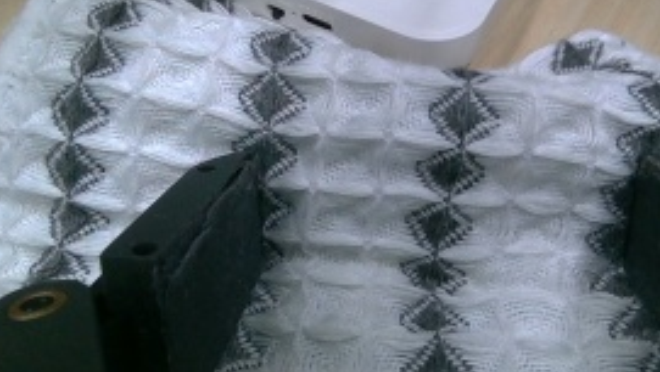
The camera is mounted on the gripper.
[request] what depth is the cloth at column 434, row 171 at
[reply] 9.2 centimeters
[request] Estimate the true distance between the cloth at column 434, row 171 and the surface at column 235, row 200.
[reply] 3.4 centimeters
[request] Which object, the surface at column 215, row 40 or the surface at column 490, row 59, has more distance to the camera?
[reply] the surface at column 490, row 59
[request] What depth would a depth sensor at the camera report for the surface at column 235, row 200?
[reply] 8.1 centimeters
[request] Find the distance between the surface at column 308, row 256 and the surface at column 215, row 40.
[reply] 4.2 centimeters
